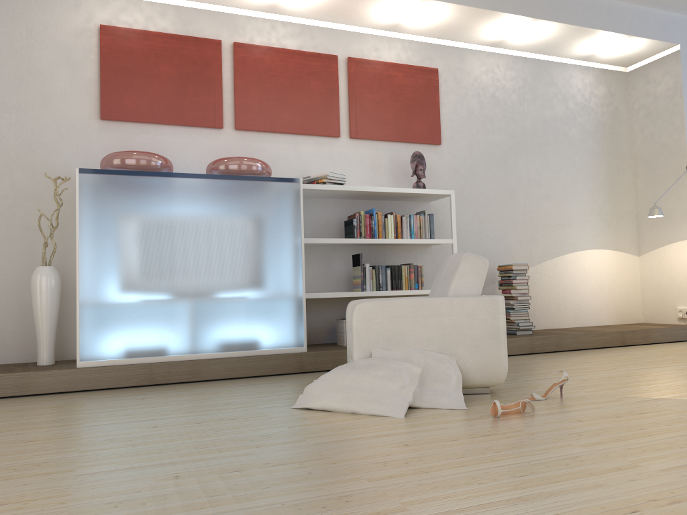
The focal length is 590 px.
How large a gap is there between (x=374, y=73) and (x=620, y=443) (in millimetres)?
4413

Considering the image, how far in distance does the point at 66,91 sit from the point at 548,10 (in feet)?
14.8

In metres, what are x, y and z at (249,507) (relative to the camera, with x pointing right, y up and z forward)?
(-0.28, -0.73, 1.75)

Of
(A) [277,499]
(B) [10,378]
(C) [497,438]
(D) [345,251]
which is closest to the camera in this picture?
(A) [277,499]

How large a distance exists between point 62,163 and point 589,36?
5.30 m

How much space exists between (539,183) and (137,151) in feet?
14.0

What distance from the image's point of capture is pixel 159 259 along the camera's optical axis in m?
4.35

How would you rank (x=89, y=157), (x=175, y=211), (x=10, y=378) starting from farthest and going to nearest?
(x=89, y=157) > (x=175, y=211) > (x=10, y=378)

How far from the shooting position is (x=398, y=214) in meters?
5.44

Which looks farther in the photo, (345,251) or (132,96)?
(345,251)

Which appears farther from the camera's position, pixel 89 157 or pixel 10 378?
pixel 89 157

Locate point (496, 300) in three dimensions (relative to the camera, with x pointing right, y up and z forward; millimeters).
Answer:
(883, -246, 3442)

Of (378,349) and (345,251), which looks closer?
(378,349)

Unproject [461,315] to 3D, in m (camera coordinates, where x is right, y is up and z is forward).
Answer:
(0.68, -0.33, 3.42)

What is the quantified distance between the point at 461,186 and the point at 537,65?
1.77m

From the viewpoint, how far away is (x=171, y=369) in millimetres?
4298

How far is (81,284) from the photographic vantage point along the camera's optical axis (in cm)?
414

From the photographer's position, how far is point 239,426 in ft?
9.35

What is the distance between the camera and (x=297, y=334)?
15.4 feet

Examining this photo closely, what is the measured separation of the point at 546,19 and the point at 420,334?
158 inches

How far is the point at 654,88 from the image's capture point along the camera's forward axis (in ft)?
22.4

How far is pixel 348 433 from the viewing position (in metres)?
2.63

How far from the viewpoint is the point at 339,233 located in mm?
5628
